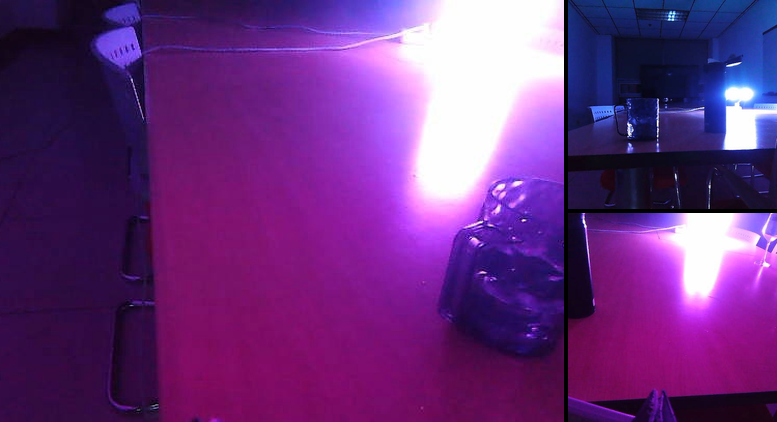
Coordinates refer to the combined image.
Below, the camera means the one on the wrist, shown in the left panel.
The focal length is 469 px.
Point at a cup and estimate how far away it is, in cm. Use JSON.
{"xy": [513, 267], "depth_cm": 28.5}
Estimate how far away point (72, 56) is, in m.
4.74
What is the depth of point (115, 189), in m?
2.42
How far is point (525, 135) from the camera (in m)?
0.73
